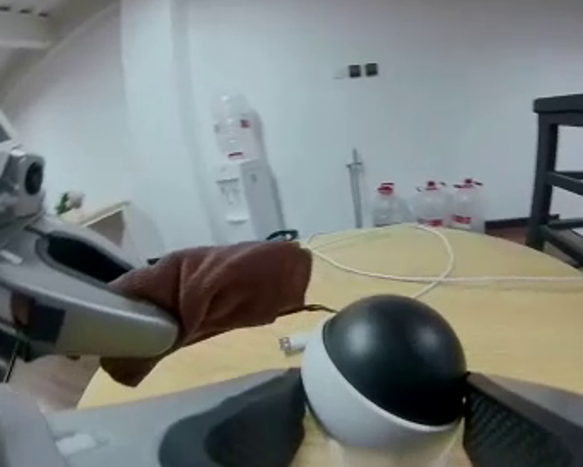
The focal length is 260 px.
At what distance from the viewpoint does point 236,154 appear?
5.877 feet

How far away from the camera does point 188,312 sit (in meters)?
0.139

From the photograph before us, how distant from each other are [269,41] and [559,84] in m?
2.160

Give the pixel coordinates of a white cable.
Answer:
(443, 277)

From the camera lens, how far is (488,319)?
0.184 metres

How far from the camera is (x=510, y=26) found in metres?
1.094

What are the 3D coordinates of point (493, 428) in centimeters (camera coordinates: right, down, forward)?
(5.7, 6.1, 5.0)

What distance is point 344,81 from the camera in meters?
1.634

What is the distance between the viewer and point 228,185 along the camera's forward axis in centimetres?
183.3

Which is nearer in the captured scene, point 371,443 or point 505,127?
point 371,443

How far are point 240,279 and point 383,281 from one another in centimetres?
21.1

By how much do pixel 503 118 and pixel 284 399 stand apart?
212.5 centimetres

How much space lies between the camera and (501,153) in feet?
4.674

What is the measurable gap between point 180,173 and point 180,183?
0.078 m

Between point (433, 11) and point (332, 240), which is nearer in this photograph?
point (332, 240)

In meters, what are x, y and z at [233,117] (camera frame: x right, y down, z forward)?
(-0.405, -0.751, 1.702)

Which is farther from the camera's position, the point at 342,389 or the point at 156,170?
the point at 156,170

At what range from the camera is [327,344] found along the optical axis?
0.279 ft
